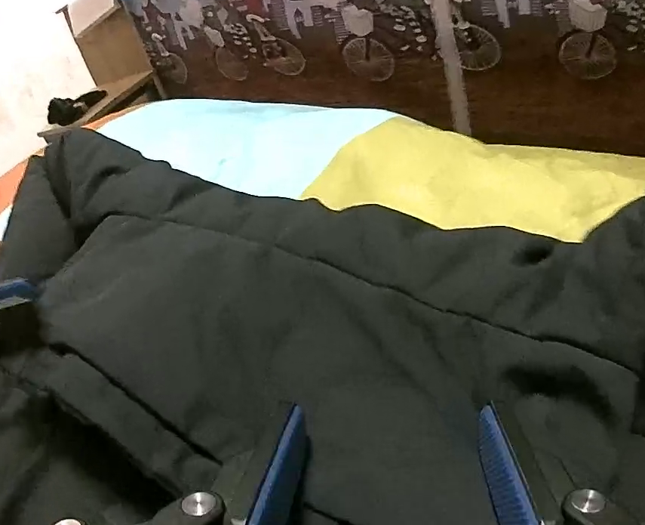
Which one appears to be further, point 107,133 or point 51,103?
point 51,103

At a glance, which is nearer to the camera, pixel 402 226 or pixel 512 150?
pixel 402 226

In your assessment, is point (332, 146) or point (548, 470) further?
point (332, 146)

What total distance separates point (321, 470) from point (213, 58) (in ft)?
3.363

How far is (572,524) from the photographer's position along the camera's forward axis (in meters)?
0.061

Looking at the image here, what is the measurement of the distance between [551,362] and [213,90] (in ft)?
3.518

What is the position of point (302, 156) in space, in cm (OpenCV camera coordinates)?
(-1.5, -7.7, 33.2)

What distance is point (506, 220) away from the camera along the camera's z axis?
24.3cm

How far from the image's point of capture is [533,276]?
0.134 metres

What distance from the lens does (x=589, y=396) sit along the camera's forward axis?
0.358 feet

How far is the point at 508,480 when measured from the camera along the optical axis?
0.257ft

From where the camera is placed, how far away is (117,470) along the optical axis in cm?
15.5

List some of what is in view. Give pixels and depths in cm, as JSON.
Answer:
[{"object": "large black padded jacket", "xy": [399, 293], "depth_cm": 14.4}, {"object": "bed cover", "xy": [445, 171], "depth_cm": 28.4}]

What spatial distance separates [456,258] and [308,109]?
0.976 feet

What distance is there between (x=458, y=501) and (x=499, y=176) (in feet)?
0.710

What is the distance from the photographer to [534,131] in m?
0.731

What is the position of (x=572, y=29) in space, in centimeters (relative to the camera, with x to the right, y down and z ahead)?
(36.4, -36.7, 56.8)

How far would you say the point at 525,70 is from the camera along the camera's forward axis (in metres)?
0.656
